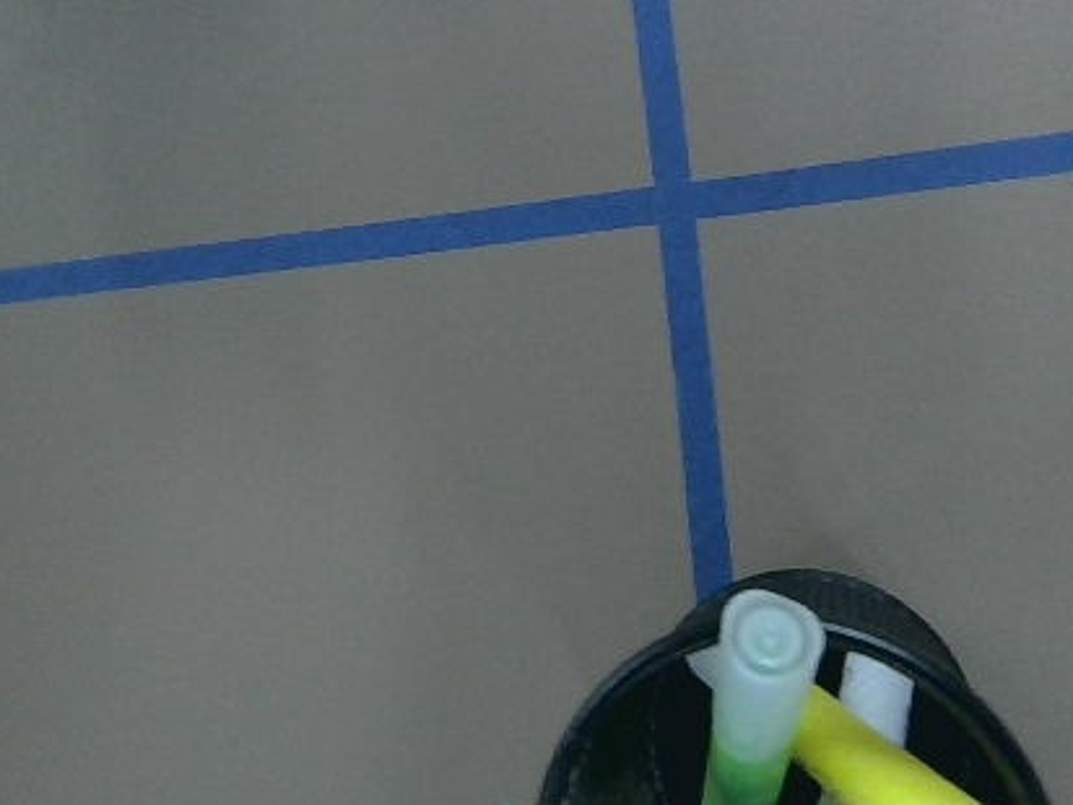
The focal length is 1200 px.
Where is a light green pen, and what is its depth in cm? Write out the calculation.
Position in the image: (772, 640)
Endpoints: (713, 707), (797, 722)
Apparent span = √((797 - 713)² + (722 - 707)²) = 85 px
Actual span ≈ 1.4 cm
Depth = focal length · actual span / apparent span = 1200 · 1.4 / 85 = 19.8 cm
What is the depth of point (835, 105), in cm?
30.7
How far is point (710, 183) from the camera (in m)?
0.312
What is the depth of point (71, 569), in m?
0.339
